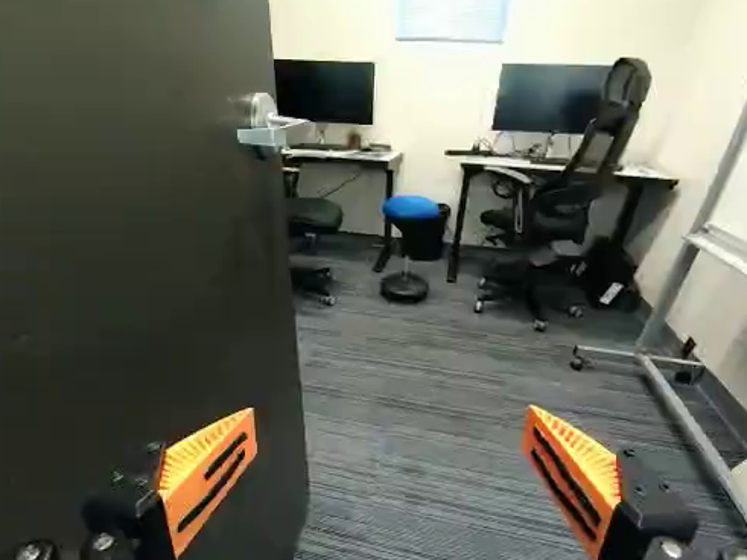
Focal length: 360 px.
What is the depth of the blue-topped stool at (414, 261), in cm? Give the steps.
Real size ≈ 62.0 cm
Edges: (413, 302), (417, 196)
Apparent size = √((417 − 413)² + (302 − 196)²) = 106 px
Distance = focal length × real size ÷ apparent size = 360 × 62.0 ÷ 106 = 210.6 cm
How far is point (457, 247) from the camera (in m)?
2.699
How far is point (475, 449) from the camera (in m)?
1.297
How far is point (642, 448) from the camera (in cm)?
133.2
